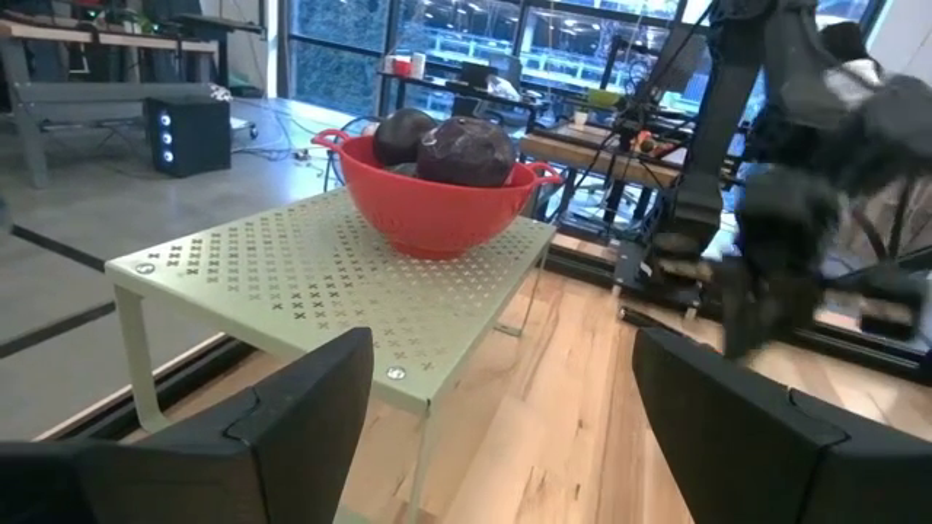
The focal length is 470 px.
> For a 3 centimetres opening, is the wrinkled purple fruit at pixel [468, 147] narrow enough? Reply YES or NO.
NO
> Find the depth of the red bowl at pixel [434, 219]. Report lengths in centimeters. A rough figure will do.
31 centimetres
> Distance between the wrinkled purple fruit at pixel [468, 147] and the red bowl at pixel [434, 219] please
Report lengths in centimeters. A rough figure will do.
5 centimetres
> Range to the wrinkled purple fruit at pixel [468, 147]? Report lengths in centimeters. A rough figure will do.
30 centimetres
